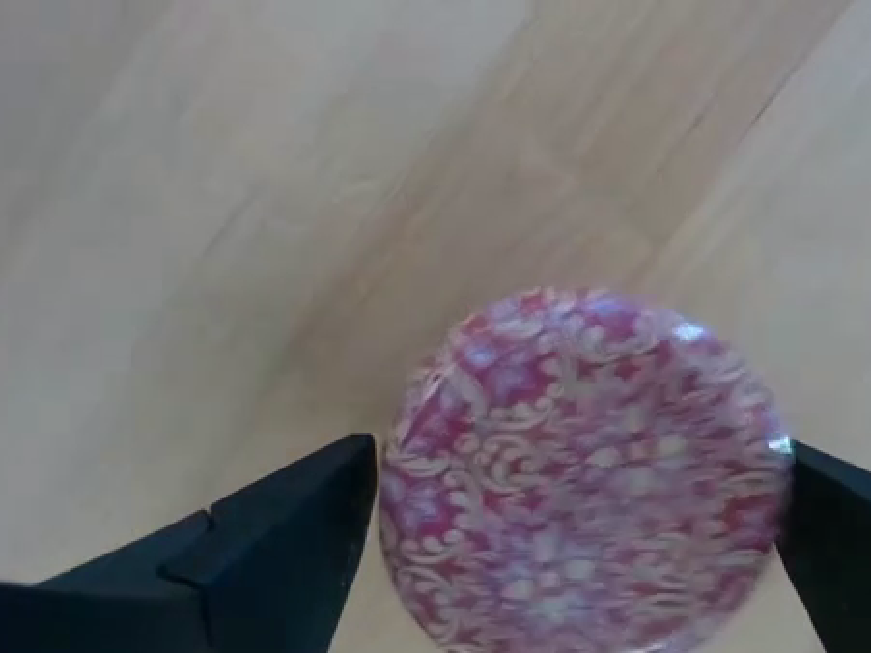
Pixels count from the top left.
measured fingertip distance to the small round pink floral tin at x=584, y=485 (centimeters): 2
